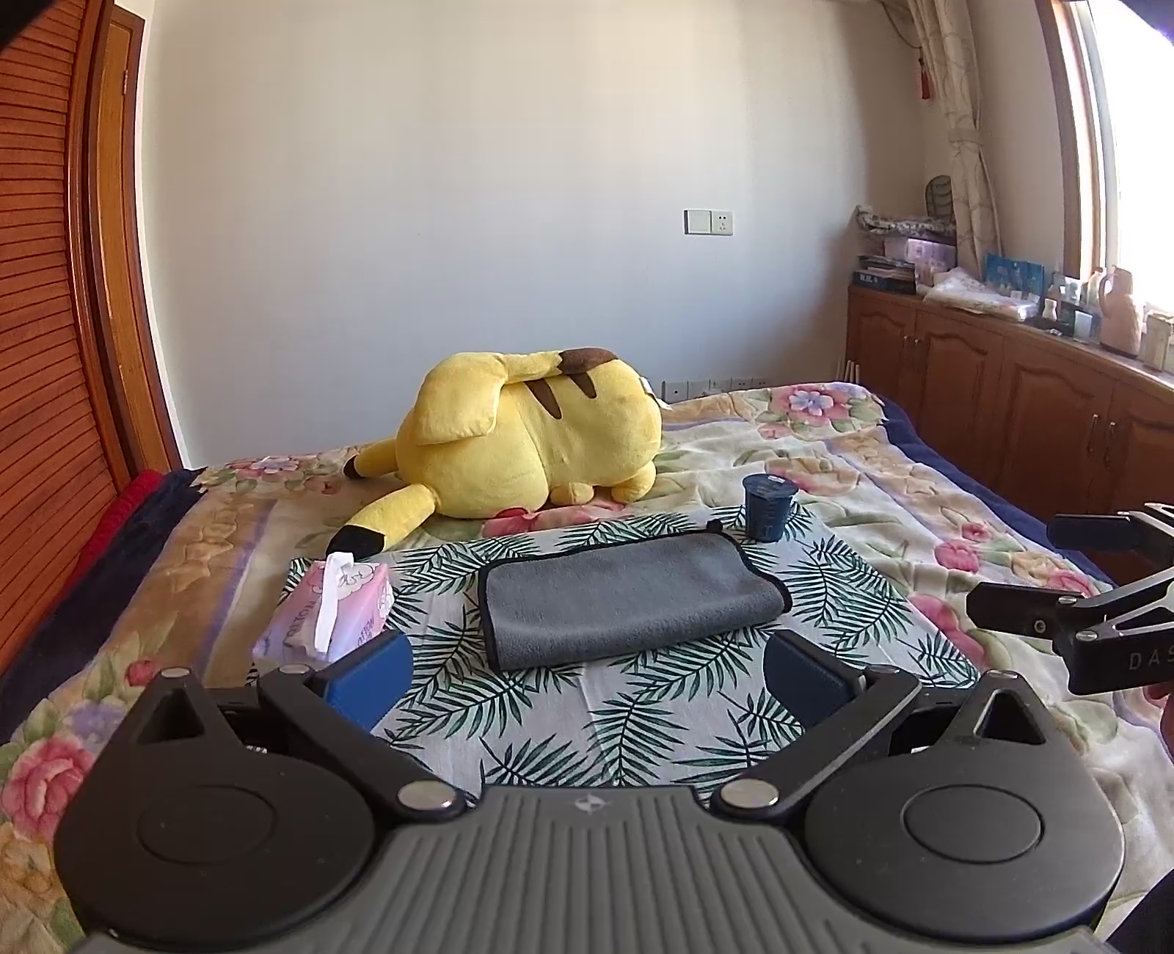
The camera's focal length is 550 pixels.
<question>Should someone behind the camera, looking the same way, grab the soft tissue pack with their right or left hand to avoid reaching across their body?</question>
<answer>left</answer>
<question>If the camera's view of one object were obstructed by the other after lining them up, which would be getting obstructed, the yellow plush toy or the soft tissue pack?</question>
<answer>the yellow plush toy</answer>
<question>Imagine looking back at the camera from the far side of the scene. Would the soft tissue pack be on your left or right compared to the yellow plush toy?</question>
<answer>right</answer>
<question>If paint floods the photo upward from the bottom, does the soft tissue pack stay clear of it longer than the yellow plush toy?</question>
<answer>no</answer>
